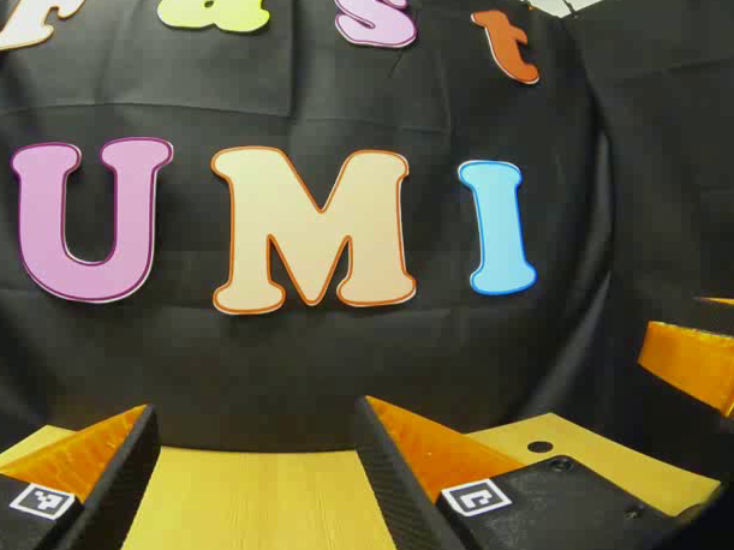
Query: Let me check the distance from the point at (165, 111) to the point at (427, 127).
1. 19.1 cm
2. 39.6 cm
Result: 2
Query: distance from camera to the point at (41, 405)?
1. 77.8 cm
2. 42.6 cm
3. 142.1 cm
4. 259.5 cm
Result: 2
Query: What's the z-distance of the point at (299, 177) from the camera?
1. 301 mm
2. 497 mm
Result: 2
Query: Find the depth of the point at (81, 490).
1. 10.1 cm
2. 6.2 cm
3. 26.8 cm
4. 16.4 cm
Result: 2
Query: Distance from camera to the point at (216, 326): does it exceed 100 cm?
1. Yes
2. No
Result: 2
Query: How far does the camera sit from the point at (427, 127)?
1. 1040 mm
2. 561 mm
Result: 2
